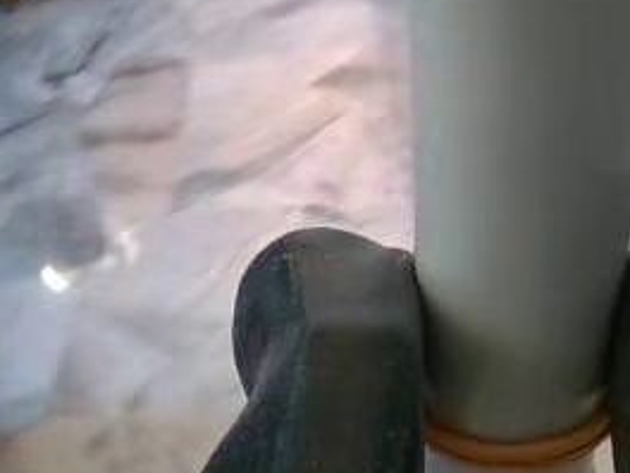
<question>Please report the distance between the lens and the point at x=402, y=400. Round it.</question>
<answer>3 inches</answer>
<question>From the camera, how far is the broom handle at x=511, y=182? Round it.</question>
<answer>3 inches</answer>
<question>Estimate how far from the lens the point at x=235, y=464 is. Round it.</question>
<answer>3 inches</answer>
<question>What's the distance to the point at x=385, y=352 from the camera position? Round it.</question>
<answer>3 inches</answer>
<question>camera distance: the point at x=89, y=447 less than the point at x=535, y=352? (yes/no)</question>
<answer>no</answer>
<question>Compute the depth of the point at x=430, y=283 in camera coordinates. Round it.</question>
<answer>4 inches</answer>
